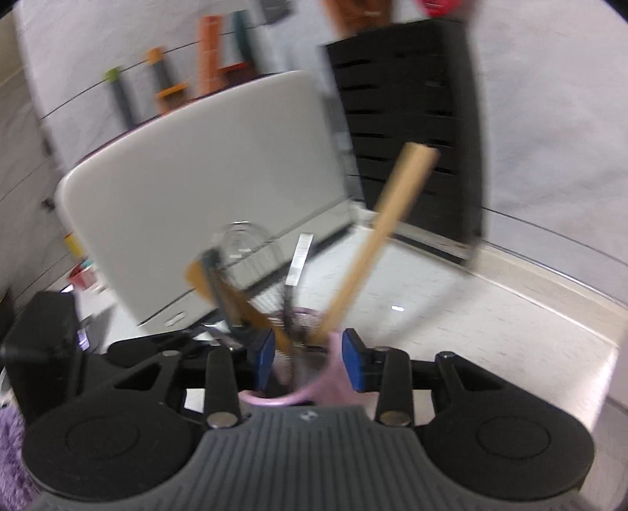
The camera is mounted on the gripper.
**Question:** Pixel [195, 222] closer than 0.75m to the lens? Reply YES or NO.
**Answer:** YES

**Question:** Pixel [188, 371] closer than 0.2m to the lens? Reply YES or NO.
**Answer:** YES

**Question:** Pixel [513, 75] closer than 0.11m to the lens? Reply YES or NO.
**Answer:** NO

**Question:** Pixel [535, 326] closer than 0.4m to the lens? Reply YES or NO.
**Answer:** YES

